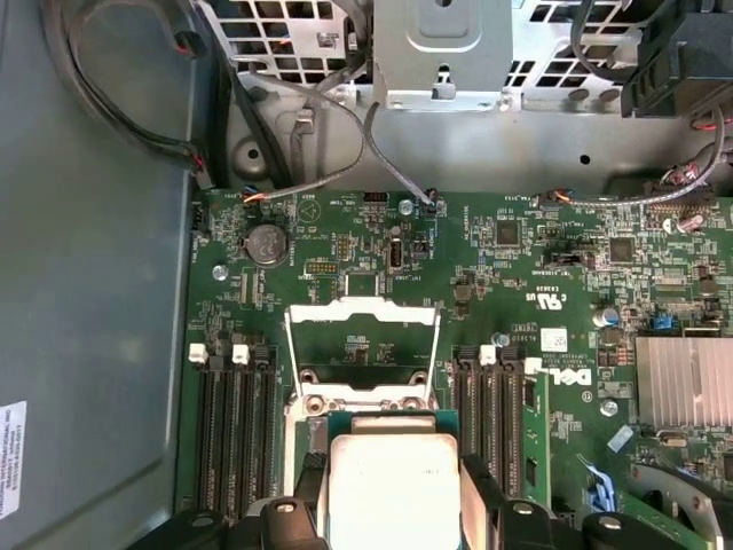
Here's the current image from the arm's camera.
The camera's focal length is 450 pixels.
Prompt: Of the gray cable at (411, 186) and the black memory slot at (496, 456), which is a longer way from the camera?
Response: black memory slot

